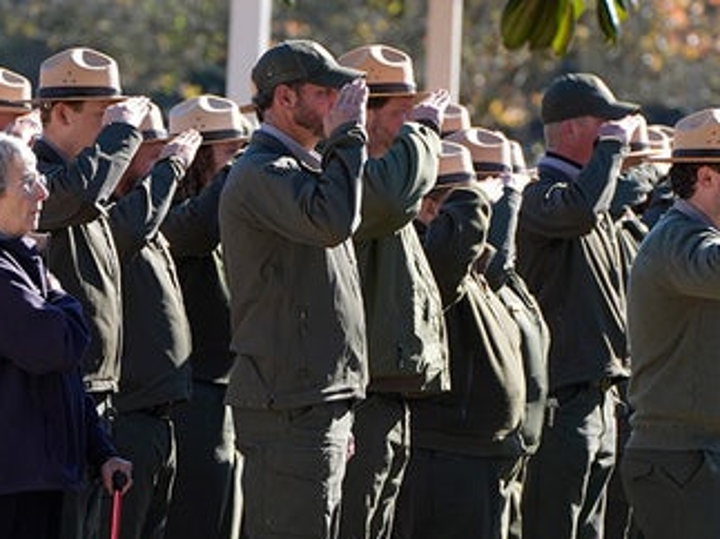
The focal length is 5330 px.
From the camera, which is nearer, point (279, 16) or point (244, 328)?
point (244, 328)

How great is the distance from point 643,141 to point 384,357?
3.82 meters

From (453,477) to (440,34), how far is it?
17704 millimetres

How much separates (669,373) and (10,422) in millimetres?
1955

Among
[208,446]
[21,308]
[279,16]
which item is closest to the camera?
[21,308]

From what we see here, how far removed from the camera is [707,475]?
1533 centimetres

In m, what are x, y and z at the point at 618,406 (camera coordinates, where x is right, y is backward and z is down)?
(0.96, -19.78, 0.51)

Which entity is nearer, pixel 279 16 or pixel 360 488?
pixel 360 488

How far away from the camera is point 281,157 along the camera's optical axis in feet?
50.2

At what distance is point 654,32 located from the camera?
5479 centimetres

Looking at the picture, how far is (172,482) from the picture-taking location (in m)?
17.3

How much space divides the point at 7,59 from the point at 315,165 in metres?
52.7

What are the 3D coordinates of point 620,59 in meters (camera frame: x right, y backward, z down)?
(2.76, -56.46, -2.23)

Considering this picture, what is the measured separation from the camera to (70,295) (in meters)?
16.1

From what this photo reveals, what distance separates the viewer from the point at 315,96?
1536cm

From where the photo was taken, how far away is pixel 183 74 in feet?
181

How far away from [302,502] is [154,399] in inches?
59.0

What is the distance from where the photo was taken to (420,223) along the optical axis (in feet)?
55.9

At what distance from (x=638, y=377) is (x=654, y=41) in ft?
130

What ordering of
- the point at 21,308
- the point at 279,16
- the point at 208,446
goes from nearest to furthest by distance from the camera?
1. the point at 21,308
2. the point at 208,446
3. the point at 279,16

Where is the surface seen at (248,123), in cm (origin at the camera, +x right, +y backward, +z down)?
(-38, -1825, -50)

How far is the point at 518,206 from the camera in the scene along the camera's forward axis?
17.4 meters
